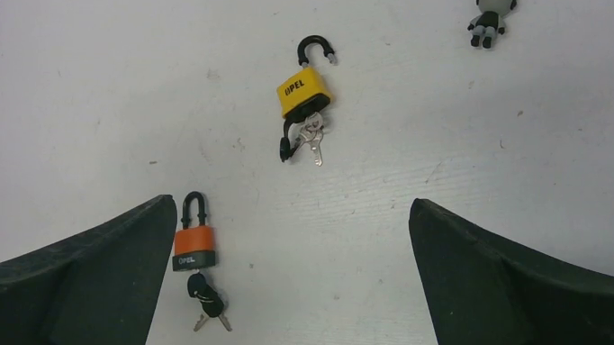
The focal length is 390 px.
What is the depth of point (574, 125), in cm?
29.6
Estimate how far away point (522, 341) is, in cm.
7.5
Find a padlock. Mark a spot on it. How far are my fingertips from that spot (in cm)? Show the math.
Where the fingertips would meet: pixel (291, 205), depth ≈ 14.9 cm
Padlock: pixel (194, 256), depth ≈ 39.9 cm
Ahead = object depth - fingertip depth = 39.9 - 14.9 = 25.0 cm
Right of the fingertips ≈ -10.4 cm
Down from the fingertips ≈ 8.3 cm
Distance = √(ahead² + right² + down²) = √(25.0² + (-10.4)² + 8.3²) = 28.3 cm
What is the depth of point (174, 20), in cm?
50.2
